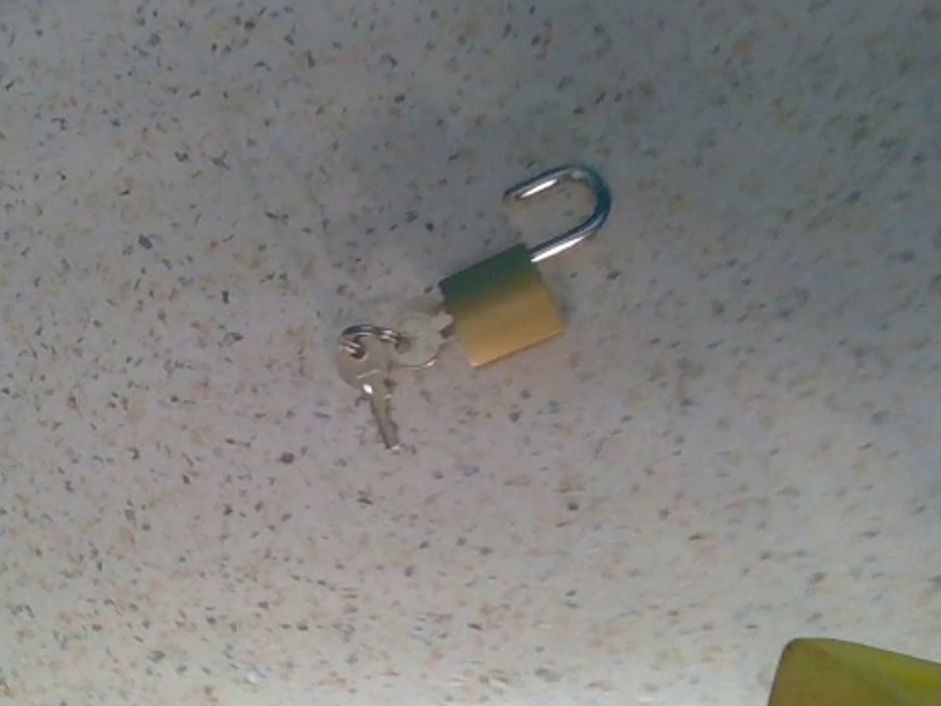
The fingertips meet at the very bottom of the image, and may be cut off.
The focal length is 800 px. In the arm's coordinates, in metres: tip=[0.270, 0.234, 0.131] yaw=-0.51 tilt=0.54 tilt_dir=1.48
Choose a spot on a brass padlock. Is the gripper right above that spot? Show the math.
Brass padlock: at (503, 307)
Spot straight below the gripper: (475, 533)
Gap right in the picture: about 0.009 m
Gap up in the picture: about 0.058 m
Picture right, in the arm's axes = (cos(yaw), sin(yaw)) = (cos(-0.51), sin(-0.51)) = (0.873, -0.488)
Picture up, in the arm's axes = (-sin(yaw), cos(yaw)) = (0.488, 0.873)
Move = gap right * picture right + gap up * picture up = 0.009 * (0.873, -0.488) + 0.058 * (0.488, 0.873) = (0.036, 0.046) m
Target = tip + move = (0.270, 0.234) + (0.036, 0.046) = (0.306, 0.280) m
Distance to move = sqrt(0.036^2 + 0.046^2) = 0.058 m
Lined up (within 0.02 m)? 0.058 >= 0.02, so no
